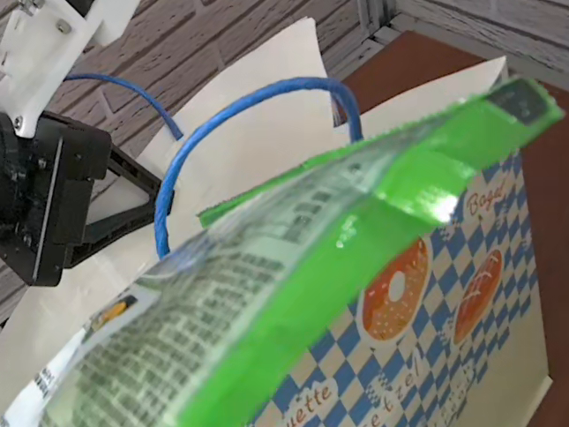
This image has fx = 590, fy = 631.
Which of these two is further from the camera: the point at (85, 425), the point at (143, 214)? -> the point at (143, 214)
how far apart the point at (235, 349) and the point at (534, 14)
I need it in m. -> roughly 0.756 m
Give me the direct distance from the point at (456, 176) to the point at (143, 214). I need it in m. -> roughly 0.250 m
